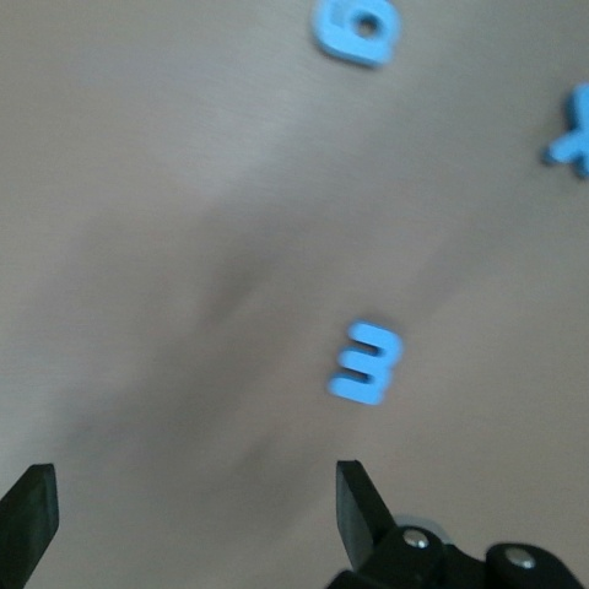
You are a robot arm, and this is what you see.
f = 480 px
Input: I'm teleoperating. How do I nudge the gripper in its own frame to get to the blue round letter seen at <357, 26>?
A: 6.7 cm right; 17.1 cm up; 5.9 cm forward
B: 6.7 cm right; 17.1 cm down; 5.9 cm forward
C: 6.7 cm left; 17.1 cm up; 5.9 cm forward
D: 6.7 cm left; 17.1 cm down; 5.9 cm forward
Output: A
